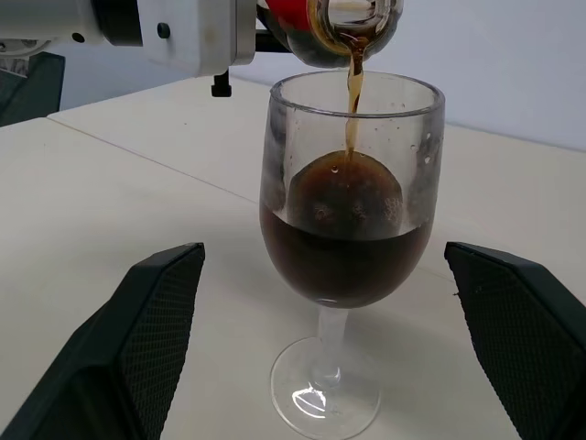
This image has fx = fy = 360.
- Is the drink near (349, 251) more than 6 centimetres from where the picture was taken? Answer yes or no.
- Yes.
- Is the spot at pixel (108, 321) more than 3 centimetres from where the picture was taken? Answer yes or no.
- Yes.
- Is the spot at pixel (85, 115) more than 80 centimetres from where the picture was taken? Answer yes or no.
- No.
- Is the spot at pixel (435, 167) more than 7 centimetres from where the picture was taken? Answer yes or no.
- Yes.
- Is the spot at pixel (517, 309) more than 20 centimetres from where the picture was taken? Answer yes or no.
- No.
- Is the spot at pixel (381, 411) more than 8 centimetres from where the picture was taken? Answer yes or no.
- Yes.
